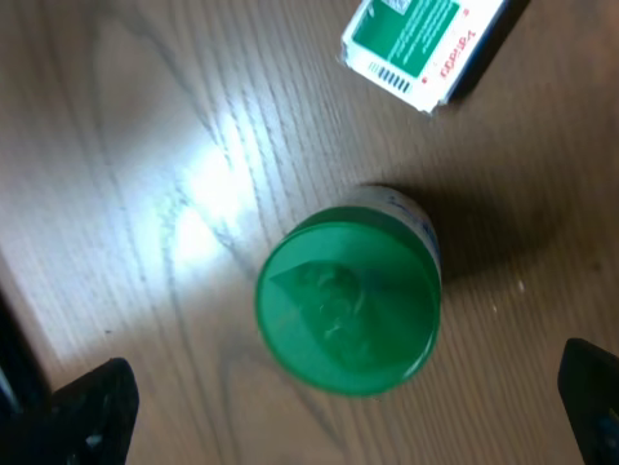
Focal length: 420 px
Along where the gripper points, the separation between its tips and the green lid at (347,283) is 4.8 centimeters.
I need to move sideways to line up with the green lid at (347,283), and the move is 0.3 centimeters right.
